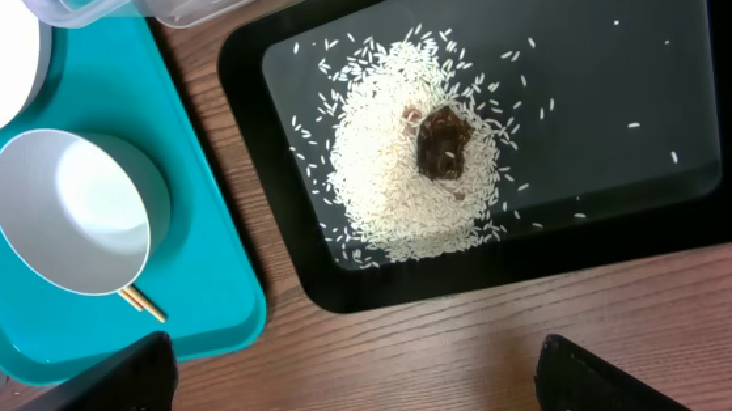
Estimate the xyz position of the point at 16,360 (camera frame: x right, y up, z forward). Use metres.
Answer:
(-0.336, -0.149, 0.397)

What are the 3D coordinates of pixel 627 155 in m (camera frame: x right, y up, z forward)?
(0.156, 0.030, 0.255)

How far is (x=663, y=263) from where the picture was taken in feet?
0.909

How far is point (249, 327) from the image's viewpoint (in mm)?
336

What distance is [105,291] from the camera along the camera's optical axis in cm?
29.6

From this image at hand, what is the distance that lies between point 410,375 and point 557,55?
252 millimetres

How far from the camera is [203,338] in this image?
0.354 m

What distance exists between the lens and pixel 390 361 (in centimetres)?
34.0

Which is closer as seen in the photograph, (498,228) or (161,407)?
(161,407)

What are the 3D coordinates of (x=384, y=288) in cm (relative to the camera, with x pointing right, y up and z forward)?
(1.3, -5.7, 29.6)

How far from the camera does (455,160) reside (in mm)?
256

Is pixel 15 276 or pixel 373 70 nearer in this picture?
pixel 373 70

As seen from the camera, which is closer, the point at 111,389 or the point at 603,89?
the point at 111,389

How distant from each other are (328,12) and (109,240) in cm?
24.3

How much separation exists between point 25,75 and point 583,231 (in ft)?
1.279

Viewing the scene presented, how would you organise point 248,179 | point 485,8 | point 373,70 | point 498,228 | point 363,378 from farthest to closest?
point 363,378, point 248,179, point 498,228, point 373,70, point 485,8

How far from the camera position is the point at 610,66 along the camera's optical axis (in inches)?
9.45

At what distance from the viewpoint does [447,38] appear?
0.248 meters

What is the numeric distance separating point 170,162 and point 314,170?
110 millimetres

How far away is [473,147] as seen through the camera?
26.5cm

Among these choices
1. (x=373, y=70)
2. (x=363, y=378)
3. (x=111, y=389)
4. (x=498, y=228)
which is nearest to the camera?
(x=111, y=389)

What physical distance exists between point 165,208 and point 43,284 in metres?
0.173

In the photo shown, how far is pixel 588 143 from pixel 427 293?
13.4 centimetres
